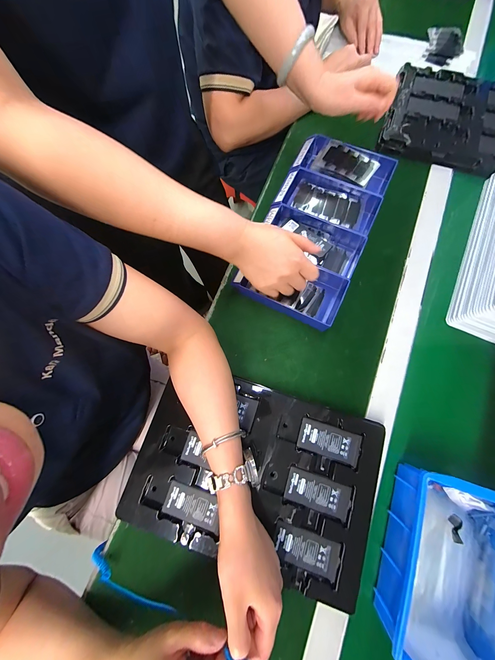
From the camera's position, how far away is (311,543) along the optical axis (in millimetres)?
302

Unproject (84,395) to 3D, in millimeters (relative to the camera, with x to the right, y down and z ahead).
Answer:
(-199, 80, 276)

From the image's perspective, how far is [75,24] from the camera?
0.195 metres

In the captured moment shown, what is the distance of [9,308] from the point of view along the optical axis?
0.554 ft

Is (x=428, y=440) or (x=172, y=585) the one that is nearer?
(x=172, y=585)

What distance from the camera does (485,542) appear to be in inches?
11.74

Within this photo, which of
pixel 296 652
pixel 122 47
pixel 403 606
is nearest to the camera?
pixel 122 47

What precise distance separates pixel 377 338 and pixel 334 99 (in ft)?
1.250

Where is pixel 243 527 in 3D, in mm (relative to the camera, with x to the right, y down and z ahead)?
(-4, 221, 253)

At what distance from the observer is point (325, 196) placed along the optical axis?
42.5 cm

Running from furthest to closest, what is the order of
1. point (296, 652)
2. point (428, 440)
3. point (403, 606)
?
point (428, 440)
point (296, 652)
point (403, 606)

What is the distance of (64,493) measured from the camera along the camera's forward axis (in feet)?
1.279

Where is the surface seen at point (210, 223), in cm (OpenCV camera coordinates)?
(-4.3, -12.6, 26.8)

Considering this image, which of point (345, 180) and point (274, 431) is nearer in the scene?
point (274, 431)

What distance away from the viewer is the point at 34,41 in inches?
7.62

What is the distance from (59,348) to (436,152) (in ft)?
2.292

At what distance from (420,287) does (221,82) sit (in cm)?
51.4

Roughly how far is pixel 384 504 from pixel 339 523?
8.1 centimetres

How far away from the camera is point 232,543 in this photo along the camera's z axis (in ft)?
0.800

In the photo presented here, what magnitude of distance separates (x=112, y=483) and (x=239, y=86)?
78.1 cm

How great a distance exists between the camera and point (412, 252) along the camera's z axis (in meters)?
0.414

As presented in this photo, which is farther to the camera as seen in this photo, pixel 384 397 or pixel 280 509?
pixel 384 397

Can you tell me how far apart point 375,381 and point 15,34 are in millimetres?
546
